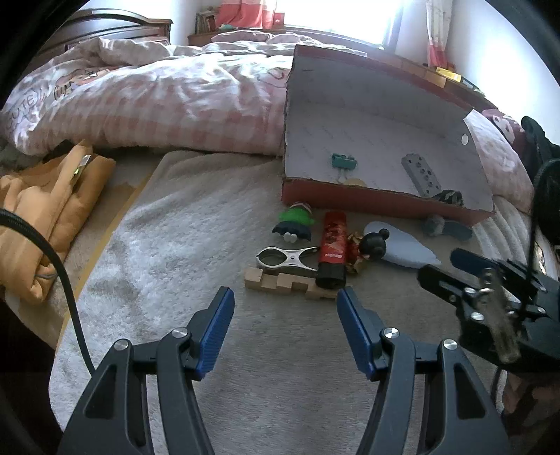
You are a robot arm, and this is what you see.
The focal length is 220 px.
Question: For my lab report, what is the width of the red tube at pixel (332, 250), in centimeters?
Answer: 2.0 centimeters

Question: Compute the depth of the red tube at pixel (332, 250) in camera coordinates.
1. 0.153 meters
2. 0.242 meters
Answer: 1

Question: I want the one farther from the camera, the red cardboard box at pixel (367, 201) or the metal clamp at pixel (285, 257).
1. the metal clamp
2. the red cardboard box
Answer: 2

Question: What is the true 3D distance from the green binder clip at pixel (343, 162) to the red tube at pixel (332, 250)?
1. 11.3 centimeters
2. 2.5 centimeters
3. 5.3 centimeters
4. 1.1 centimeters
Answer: 1

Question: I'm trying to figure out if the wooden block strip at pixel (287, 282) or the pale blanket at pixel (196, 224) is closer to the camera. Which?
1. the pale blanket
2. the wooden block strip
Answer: 2

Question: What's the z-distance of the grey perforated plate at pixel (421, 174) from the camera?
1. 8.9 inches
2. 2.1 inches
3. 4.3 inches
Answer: 1

